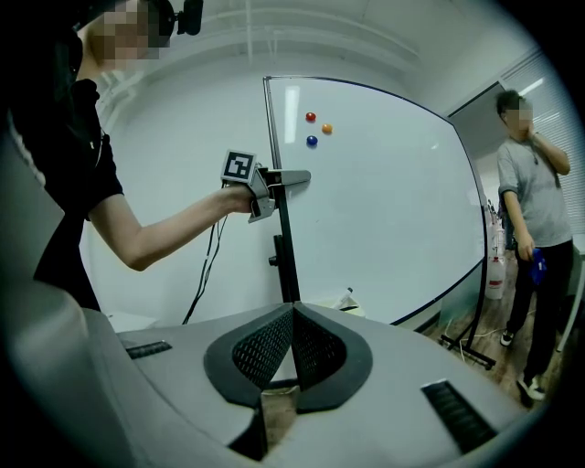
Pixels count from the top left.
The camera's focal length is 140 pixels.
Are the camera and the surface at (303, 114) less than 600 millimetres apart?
yes
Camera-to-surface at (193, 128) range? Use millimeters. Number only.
757
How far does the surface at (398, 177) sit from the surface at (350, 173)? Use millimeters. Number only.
185
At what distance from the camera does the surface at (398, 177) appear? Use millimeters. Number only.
360
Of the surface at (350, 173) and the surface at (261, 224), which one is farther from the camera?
surface at (261, 224)
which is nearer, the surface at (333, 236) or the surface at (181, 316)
surface at (333, 236)
